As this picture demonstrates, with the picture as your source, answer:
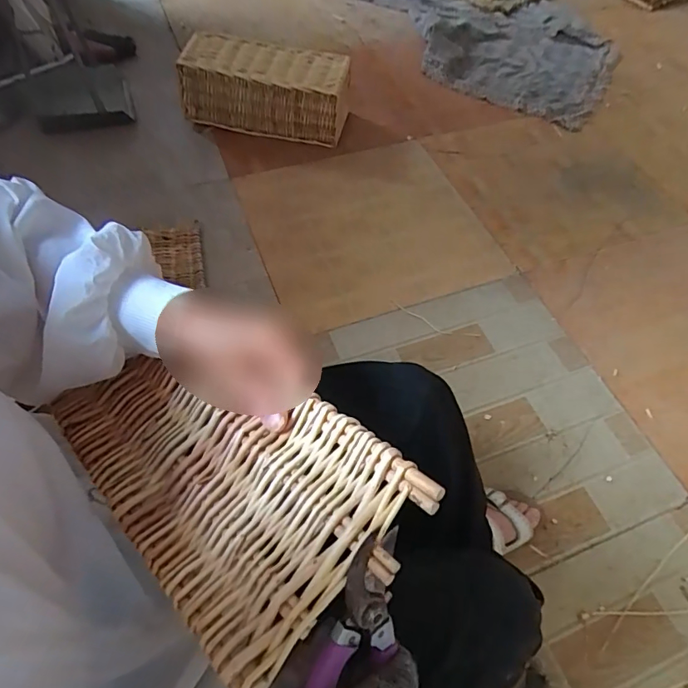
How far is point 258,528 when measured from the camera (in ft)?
0.968

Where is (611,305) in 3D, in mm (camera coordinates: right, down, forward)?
(703, -101, 1245)

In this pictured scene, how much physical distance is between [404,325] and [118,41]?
1.690 m

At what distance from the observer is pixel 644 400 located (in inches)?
41.10

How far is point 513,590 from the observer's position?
381mm

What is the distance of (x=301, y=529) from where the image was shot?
287mm

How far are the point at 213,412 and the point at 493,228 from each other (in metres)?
1.196

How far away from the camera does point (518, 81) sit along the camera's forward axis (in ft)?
6.151

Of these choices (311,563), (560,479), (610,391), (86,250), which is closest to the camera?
(311,563)

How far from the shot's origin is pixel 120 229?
37.7cm

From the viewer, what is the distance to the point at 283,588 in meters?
0.266

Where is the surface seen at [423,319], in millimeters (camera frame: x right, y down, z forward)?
(189, -58, 1129)

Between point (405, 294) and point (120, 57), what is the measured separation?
1504 millimetres

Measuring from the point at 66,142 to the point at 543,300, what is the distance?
1.509 m

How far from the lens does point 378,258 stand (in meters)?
1.280

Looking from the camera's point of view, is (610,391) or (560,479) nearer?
(560,479)

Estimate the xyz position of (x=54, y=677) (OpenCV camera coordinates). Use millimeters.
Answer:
(-156, 180, 256)

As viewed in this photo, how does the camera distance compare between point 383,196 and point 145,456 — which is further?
point 383,196

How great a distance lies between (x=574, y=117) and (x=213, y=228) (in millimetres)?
1381

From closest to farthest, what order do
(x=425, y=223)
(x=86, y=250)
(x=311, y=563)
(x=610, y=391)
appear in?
(x=311, y=563)
(x=86, y=250)
(x=610, y=391)
(x=425, y=223)

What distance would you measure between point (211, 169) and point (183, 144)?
15.8 cm

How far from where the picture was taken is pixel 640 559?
0.864 m

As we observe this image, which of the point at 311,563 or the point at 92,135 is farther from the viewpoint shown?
the point at 92,135
